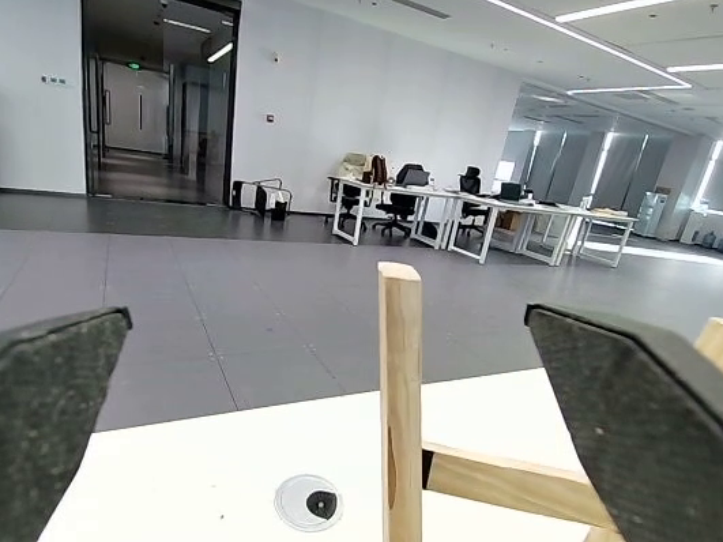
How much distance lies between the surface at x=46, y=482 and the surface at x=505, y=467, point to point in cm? 19.4 cm.
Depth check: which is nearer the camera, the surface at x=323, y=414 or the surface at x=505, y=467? The surface at x=505, y=467.
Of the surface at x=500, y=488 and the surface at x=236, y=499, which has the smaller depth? The surface at x=500, y=488.
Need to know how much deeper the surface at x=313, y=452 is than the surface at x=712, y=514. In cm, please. 36.6 cm.
